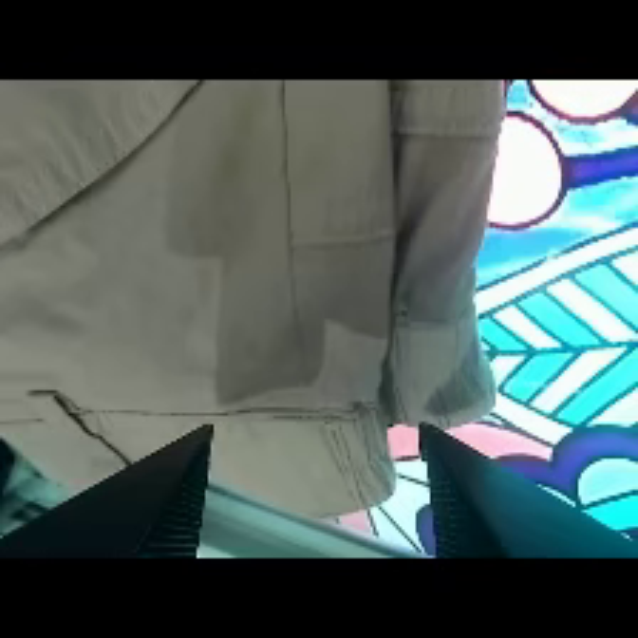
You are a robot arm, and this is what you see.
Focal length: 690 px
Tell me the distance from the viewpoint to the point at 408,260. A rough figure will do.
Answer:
15 centimetres
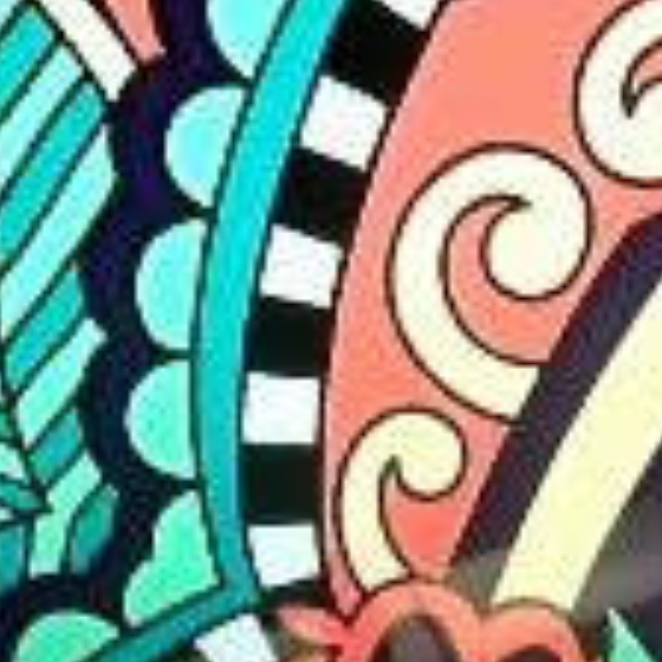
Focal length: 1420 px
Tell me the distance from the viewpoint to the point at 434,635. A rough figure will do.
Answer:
34 centimetres
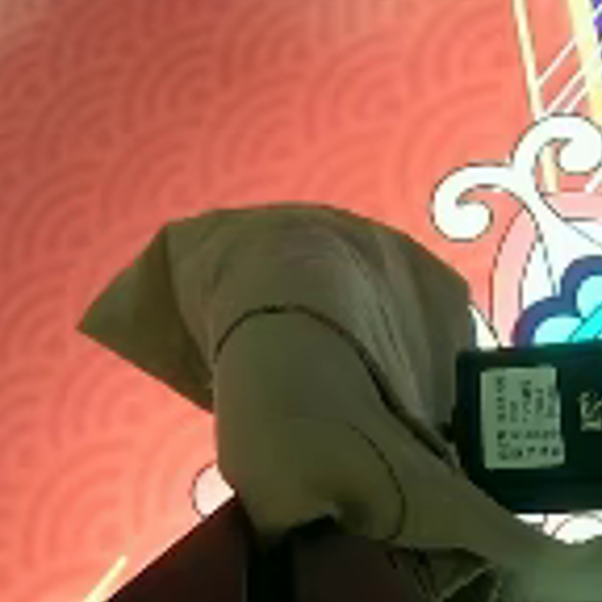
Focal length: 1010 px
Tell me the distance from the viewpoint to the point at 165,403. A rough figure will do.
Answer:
57 centimetres
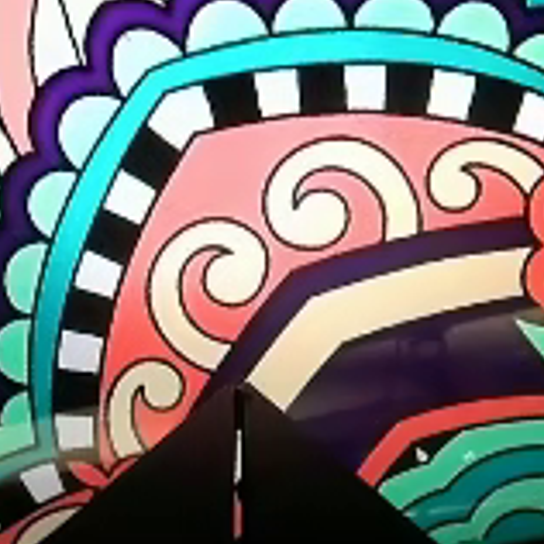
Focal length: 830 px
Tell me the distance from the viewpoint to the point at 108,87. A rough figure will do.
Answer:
31 centimetres
